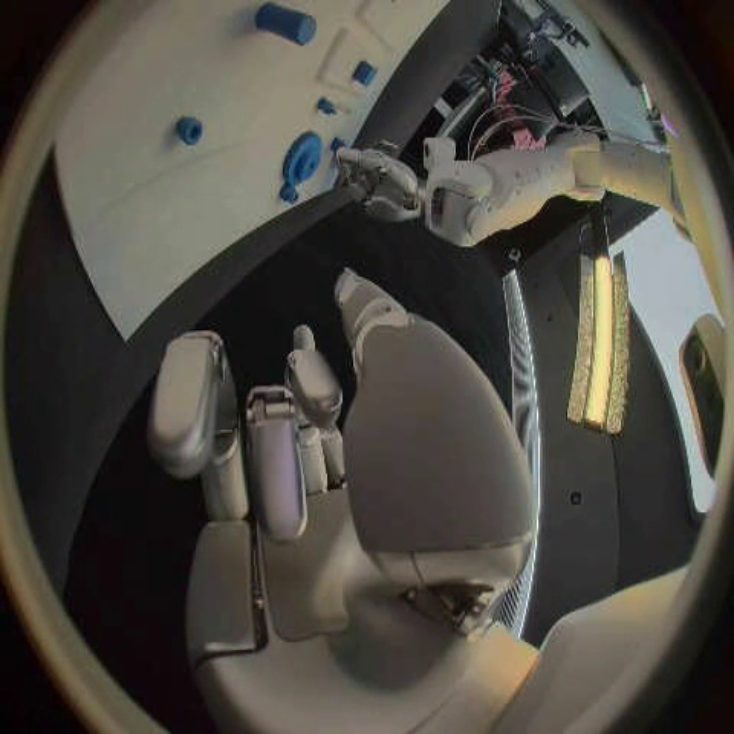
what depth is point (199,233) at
15 centimeters
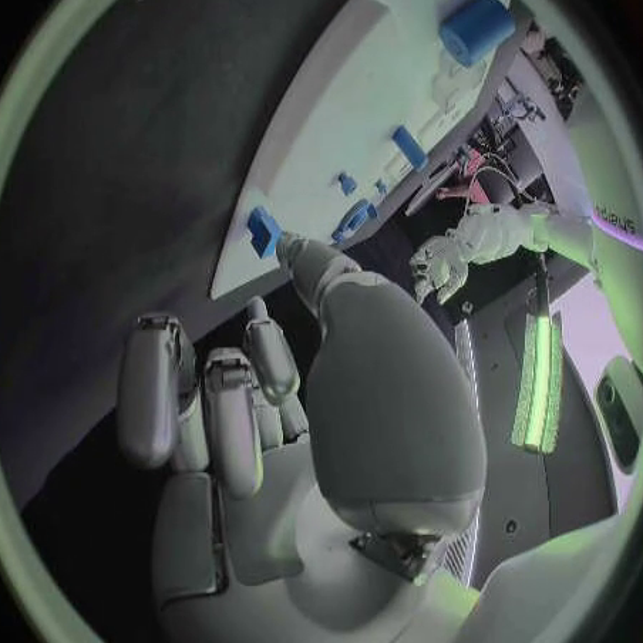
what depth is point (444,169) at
119 centimeters
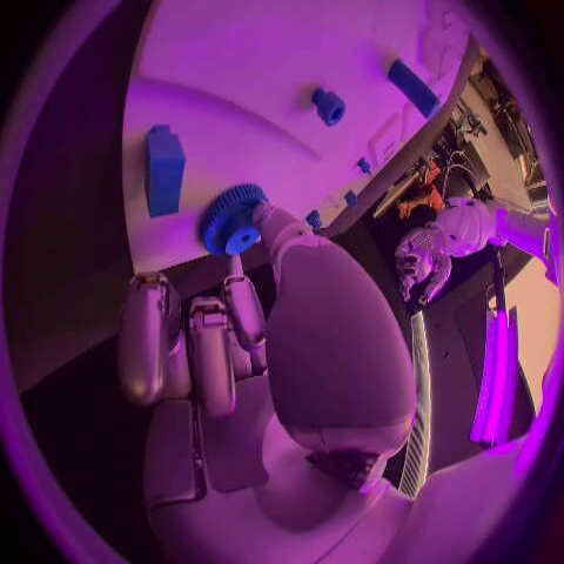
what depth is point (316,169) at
14 centimeters
